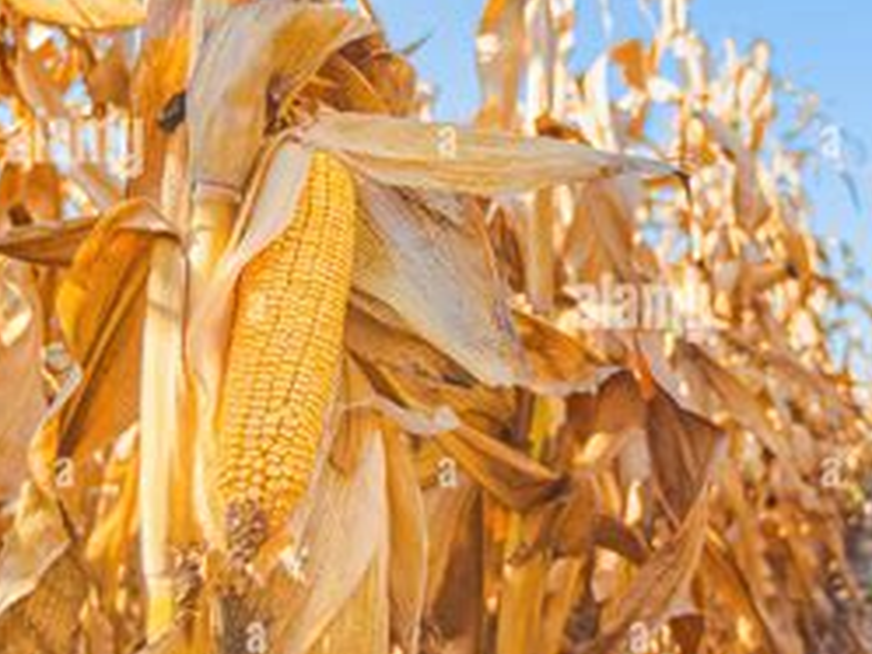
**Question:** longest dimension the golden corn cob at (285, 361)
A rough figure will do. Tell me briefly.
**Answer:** Probably 18 centimeters.

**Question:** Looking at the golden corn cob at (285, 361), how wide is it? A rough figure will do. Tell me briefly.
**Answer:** Looks like 5 centimeters.

